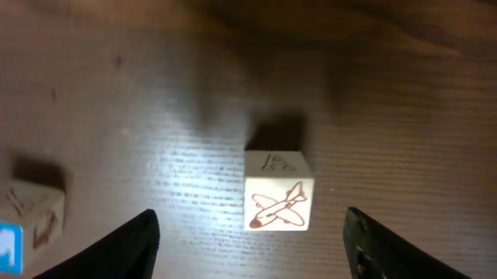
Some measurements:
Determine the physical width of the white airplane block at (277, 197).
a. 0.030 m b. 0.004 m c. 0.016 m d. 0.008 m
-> a
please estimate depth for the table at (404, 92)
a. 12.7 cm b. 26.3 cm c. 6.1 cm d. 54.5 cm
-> a
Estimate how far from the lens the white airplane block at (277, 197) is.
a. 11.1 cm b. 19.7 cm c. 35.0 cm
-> a
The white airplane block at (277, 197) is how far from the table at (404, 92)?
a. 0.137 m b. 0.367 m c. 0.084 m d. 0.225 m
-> c
